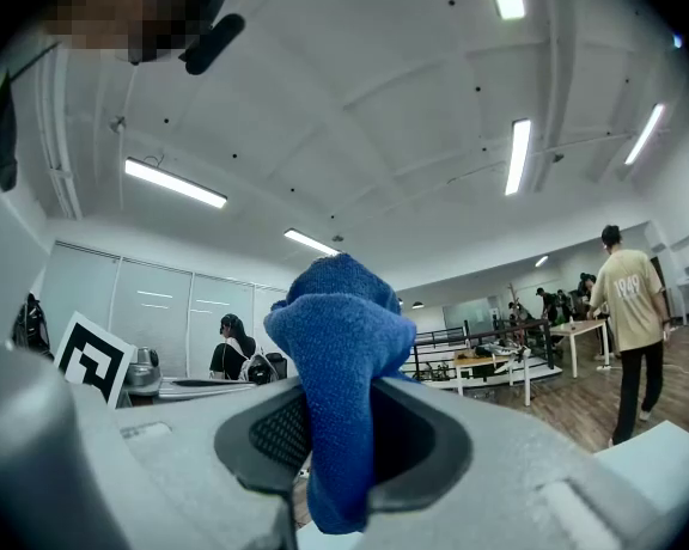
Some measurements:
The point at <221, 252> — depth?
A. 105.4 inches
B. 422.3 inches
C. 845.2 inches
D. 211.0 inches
A

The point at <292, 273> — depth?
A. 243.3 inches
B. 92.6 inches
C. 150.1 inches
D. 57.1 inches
C

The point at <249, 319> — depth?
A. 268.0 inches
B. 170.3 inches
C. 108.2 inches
C

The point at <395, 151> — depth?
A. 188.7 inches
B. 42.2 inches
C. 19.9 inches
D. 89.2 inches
D

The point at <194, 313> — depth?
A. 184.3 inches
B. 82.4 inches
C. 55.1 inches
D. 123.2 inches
B

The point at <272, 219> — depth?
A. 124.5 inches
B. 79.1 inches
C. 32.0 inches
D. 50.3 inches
A

